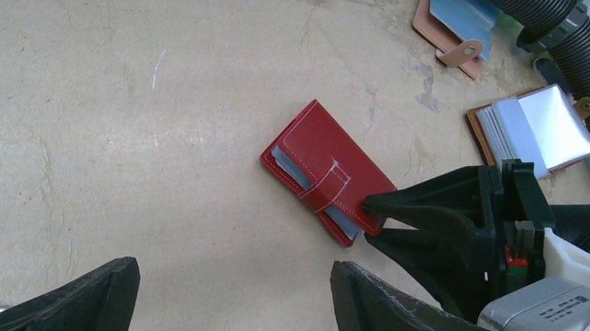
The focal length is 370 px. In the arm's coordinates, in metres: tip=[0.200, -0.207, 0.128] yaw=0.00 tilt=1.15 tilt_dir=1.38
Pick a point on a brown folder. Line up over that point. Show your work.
Brown folder: at (535, 127)
Spot straight below the gripper: (175, 285)
Gap right in the picture: about 0.399 m
Gap up in the picture: about 0.187 m
Picture right, in the arm's axes = (cos(yaw), sin(yaw)) = (cos(0.00), sin(0.00)) = (1.000, 0.000)
Picture up, in the arm's axes = (-sin(yaw), cos(yaw)) = (0.000, 1.000)
Move = gap right * picture right + gap up * picture up = 0.399 * (1.000, 0.000) + 0.187 * (0.000, 1.000) = (0.399, 0.187) m
Goal = tip + move = (0.200, -0.207) + (0.399, 0.187) = (0.599, -0.020) m
Distance to move = sqrt(0.399^2 + 0.187^2) = 0.441 m
Already lined up (within 0.02 m)? 0.441 >= 0.02, so no
